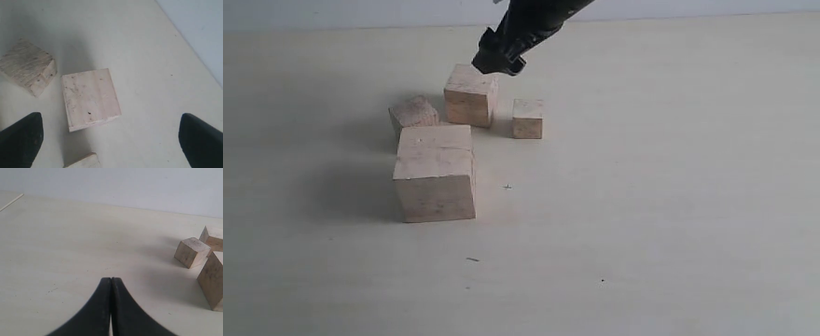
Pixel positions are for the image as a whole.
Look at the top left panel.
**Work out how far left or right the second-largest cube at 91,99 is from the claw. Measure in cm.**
left by 2.1 cm

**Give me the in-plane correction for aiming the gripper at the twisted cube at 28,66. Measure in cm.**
left by 9.8 cm, then up by 1.1 cm

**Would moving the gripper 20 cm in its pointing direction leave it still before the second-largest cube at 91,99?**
no

